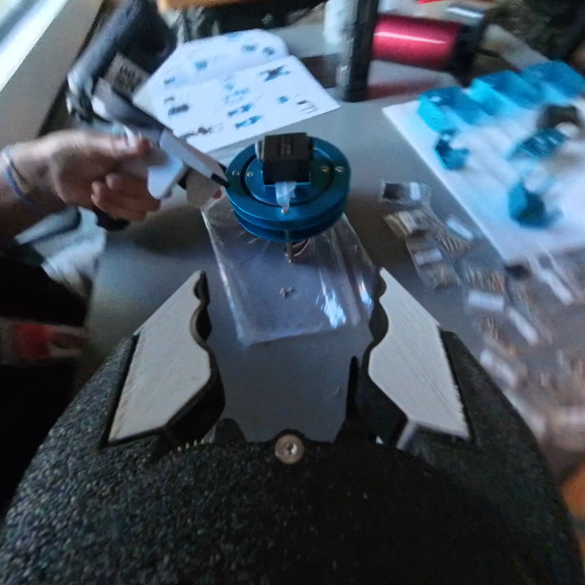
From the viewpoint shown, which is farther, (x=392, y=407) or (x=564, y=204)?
(x=564, y=204)

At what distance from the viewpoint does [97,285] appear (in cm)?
27.8

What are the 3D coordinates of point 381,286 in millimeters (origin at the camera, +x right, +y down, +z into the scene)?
(41, -3, 114)

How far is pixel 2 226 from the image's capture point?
0.29m

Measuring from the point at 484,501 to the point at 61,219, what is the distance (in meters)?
0.67

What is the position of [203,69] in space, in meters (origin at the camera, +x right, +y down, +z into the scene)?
(-0.176, -0.439, 0.484)

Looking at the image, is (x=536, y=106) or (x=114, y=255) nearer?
(x=114, y=255)

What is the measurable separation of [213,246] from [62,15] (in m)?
3.77

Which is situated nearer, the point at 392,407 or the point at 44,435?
the point at 392,407

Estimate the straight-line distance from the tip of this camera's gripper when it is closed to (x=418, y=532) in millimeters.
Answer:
126

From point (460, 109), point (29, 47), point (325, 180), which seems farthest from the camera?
point (29, 47)

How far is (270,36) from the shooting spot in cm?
52.7

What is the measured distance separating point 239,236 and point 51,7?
3832 mm

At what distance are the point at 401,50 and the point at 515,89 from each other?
0.20 m

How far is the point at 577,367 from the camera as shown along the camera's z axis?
20.7 cm

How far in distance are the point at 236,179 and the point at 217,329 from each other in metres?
0.15

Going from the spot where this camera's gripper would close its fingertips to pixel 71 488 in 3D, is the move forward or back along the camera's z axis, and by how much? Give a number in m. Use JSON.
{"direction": "back", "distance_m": 0.103}

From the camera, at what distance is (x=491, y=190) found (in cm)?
30.1

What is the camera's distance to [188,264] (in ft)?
0.93

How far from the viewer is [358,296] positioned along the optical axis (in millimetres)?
251

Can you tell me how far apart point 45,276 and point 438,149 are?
0.59 m

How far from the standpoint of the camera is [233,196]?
225 millimetres

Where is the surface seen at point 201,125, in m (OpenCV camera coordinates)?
(-0.153, -0.280, 0.412)

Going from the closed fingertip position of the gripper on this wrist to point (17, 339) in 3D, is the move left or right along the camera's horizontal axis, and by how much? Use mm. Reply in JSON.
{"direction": "left", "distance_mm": 301}

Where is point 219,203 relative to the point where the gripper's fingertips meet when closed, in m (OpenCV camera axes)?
(-0.095, -0.103, 0.172)

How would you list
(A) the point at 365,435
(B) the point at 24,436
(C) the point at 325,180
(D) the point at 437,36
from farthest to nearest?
(D) the point at 437,36 → (B) the point at 24,436 → (C) the point at 325,180 → (A) the point at 365,435

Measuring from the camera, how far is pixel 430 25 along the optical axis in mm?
405
